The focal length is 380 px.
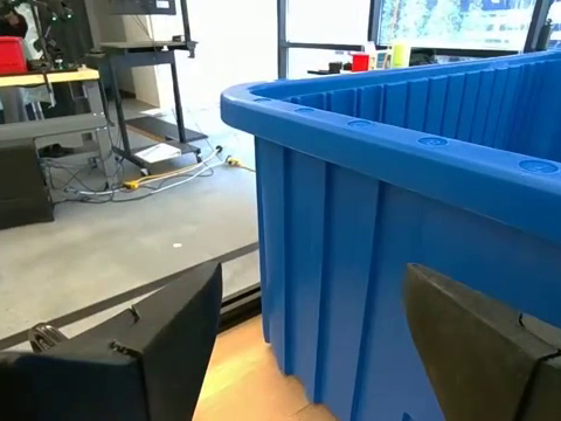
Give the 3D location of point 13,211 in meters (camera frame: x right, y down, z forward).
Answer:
(-1.656, 0.004, 2.316)

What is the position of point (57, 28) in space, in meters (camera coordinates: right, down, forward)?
(-1.590, -1.297, 2.678)

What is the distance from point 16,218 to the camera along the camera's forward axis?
2337 mm

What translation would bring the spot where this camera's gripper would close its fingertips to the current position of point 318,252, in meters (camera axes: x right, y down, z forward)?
(0.010, 0.002, 0.093)

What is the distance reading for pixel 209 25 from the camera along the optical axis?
485.3 cm

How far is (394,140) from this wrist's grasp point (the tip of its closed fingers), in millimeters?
55

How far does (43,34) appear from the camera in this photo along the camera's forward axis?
260.6 cm

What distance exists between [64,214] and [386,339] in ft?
9.030

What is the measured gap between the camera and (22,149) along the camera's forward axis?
2225 mm

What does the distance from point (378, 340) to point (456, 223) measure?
0.271 feet

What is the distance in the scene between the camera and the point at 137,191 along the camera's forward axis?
112.59 inches

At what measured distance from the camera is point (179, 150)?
132.24 inches

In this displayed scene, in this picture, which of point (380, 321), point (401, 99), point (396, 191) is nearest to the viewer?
point (396, 191)

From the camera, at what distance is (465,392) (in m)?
0.076

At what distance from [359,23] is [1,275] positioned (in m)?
4.489

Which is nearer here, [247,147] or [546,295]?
[546,295]

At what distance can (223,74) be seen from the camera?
5.221 metres

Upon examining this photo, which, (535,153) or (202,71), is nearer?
(535,153)

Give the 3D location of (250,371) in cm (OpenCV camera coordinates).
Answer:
(-2.3, 12.6, 29.4)

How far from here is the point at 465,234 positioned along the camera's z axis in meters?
0.126

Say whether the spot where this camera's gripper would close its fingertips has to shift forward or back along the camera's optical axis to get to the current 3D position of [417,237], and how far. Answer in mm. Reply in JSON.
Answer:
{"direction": "forward", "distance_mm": 34}

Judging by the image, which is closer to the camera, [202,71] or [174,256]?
[174,256]

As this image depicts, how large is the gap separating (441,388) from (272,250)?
0.166 metres

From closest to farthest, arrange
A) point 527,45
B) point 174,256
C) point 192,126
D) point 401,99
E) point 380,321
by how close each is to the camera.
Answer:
1. point 380,321
2. point 401,99
3. point 174,256
4. point 527,45
5. point 192,126

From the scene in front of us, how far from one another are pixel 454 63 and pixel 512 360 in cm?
37.6

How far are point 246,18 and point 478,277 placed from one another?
18.640ft

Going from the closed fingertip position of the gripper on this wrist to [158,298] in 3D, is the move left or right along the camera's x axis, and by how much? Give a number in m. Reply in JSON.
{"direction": "left", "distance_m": 0.035}
